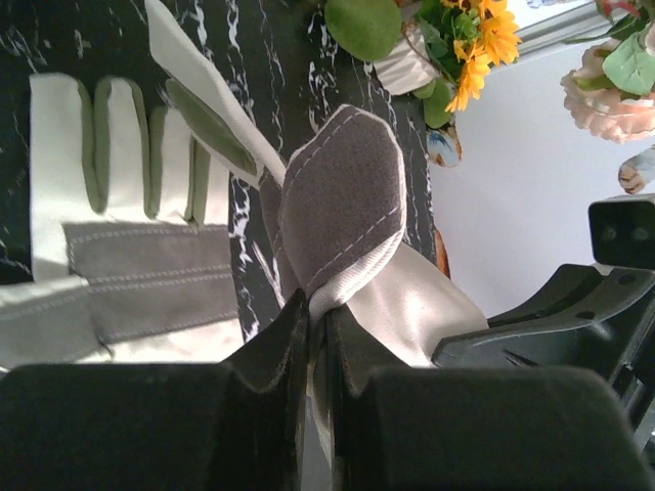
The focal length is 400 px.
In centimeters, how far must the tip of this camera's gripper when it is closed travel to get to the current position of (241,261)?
20.2

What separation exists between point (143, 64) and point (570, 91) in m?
0.302

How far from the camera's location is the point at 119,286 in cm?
25.2

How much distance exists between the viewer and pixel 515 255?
0.630 metres

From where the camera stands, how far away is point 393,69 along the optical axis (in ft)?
1.692

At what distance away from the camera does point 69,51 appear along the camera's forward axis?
24.7cm

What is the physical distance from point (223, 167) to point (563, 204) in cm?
51.1

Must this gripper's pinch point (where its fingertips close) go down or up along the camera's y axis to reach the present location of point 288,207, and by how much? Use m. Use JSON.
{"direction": "up", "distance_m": 0.032}

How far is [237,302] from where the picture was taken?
13.16 inches

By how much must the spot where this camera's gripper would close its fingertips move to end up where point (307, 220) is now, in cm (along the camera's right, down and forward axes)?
(-0.3, -2.7, -2.5)

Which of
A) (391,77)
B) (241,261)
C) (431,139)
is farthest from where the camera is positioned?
(431,139)

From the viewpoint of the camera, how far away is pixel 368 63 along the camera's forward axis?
0.519 metres

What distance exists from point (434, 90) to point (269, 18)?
350 millimetres

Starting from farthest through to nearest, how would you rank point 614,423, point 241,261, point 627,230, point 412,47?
point 412,47
point 241,261
point 627,230
point 614,423

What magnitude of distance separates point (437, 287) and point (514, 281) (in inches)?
20.02

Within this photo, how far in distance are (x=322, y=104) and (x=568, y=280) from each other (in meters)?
0.308

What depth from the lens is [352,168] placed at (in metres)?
0.116

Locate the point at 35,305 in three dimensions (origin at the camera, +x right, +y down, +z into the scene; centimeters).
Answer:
(-14.3, 2.8, 19.9)

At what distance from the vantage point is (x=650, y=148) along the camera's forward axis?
519mm

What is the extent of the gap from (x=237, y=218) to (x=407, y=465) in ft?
1.059

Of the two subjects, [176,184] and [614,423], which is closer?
[614,423]

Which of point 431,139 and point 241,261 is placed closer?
point 241,261

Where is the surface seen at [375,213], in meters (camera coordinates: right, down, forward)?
(0.016, -0.010, 0.113)

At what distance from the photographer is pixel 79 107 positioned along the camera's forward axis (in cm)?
23.8

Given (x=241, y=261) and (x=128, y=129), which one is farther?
(x=241, y=261)

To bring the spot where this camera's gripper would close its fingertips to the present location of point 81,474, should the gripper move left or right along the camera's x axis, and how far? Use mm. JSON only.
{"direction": "left", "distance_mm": 17}

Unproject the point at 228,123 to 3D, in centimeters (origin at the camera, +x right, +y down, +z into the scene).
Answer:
(-3.6, -5.0, 15.8)
